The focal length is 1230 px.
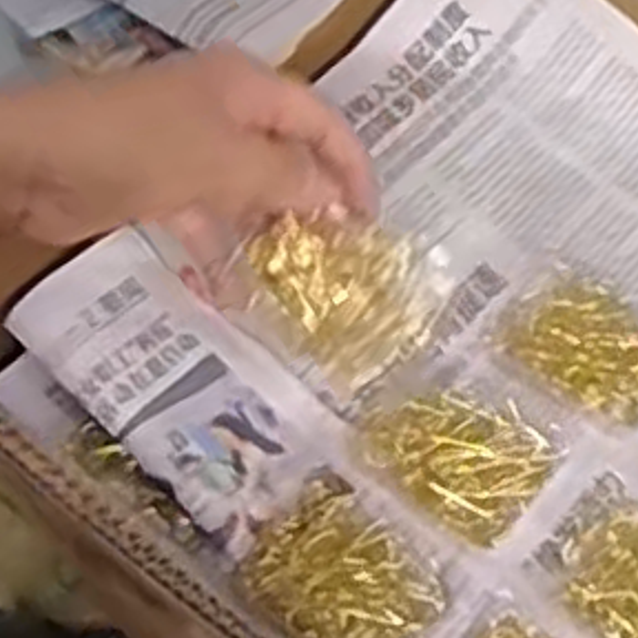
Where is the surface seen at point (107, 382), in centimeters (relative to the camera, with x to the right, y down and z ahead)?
(-8.0, 2.4, 48.5)

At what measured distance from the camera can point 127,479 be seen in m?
0.491

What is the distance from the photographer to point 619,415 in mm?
491

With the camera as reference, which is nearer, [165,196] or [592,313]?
[165,196]

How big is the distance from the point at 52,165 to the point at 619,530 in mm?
245

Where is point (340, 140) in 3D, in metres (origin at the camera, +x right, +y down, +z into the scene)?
(0.008, -0.064, 0.444)

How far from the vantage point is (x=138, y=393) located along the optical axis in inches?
19.12

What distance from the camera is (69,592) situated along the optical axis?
3.439ft

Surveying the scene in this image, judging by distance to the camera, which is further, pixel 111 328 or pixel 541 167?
pixel 541 167

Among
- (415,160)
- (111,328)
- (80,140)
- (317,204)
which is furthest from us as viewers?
(415,160)

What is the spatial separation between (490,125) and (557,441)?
6.34 inches

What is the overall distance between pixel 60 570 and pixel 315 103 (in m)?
0.669

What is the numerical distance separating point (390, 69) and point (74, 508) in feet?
0.820

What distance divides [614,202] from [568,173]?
0.97 inches

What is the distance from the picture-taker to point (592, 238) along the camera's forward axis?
1.741 feet

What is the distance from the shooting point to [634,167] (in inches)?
21.58

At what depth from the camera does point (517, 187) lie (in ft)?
1.785

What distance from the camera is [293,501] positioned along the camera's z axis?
47.3 cm

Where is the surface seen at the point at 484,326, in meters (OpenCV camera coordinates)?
(0.069, 0.003, 0.512)

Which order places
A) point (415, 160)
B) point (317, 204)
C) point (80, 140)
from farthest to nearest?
point (415, 160)
point (317, 204)
point (80, 140)

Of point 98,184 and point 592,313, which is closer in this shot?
point 98,184

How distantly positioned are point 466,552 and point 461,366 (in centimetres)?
7.9

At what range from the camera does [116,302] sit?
0.501 m
